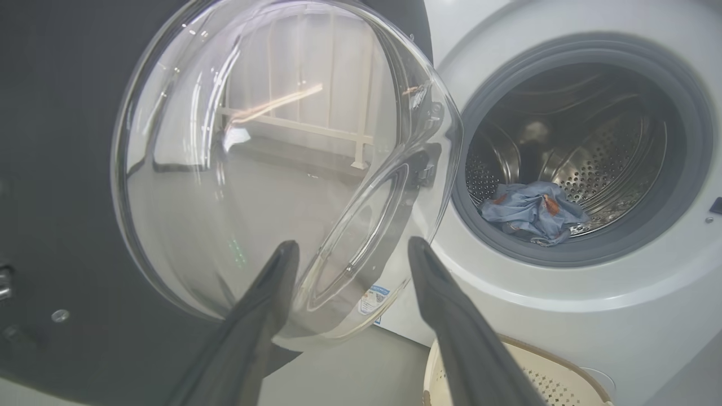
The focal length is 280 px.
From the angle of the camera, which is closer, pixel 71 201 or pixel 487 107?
pixel 71 201

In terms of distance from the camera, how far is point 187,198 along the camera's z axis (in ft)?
0.532

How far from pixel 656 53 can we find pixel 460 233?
0.352 m

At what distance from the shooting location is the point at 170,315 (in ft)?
0.584

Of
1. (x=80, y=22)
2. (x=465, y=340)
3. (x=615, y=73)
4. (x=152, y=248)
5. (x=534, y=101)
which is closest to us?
(x=465, y=340)

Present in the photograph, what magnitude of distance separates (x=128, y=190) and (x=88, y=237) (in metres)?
0.030

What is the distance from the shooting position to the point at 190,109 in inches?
5.84

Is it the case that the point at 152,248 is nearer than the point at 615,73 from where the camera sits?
Yes

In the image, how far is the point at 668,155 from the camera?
367 millimetres

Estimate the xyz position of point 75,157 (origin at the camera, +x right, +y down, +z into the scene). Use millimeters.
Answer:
(-135, -28, 121)

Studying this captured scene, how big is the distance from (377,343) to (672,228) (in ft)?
1.878

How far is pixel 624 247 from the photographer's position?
408 millimetres

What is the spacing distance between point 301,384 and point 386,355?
7.65 inches

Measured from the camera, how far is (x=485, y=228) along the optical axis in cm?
48.6

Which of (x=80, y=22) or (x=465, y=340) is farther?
(x=80, y=22)

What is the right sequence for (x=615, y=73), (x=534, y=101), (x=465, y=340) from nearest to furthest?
(x=465, y=340) < (x=615, y=73) < (x=534, y=101)

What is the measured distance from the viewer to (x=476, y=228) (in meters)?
0.490

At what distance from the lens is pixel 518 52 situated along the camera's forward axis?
371 mm

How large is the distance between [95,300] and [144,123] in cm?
10.1

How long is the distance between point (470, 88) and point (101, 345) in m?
0.488

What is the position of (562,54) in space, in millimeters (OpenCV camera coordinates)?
(265, -216, 353)

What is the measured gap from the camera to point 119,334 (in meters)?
0.159

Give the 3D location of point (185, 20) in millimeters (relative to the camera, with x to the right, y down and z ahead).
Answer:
(-90, -100, 132)
